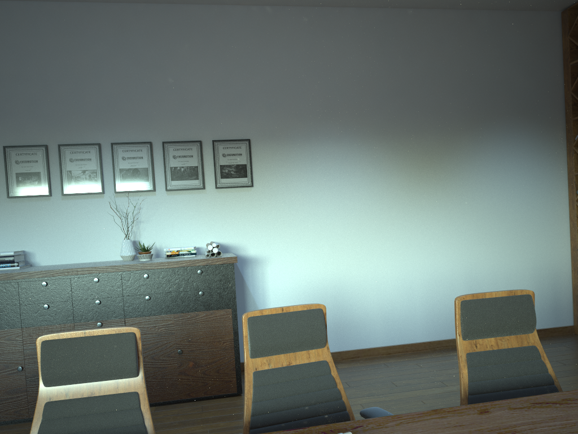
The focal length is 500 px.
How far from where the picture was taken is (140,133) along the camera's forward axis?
4.90 m

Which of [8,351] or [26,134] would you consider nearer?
[8,351]

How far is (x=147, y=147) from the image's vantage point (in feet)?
16.0

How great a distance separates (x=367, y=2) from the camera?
5.16m

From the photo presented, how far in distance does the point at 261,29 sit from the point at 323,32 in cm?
66

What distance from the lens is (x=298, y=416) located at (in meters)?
2.16

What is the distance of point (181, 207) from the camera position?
4.98 meters

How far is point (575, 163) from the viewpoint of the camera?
5.65 m

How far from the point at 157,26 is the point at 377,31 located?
2270 millimetres

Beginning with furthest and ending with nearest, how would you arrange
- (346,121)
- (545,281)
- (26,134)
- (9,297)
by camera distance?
(545,281), (346,121), (26,134), (9,297)

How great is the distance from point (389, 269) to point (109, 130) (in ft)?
10.5

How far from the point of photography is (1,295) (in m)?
4.02

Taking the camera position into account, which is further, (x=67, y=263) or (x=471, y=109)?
(x=471, y=109)

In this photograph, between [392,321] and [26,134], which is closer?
[26,134]

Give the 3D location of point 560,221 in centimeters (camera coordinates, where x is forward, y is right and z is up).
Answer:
(578, 314, 21)

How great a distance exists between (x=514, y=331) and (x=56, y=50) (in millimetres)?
4624

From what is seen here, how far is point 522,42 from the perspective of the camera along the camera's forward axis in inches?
222

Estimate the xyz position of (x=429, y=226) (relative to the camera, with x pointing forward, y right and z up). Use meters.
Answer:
(5.48, 1.54, 0.15)

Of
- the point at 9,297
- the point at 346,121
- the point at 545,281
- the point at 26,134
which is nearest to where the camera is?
the point at 9,297

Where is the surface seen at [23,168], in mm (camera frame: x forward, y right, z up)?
(4688, -2485, 669)

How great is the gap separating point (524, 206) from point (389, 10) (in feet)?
8.67

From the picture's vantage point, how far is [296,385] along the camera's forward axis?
2202 millimetres

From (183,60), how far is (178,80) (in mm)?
208
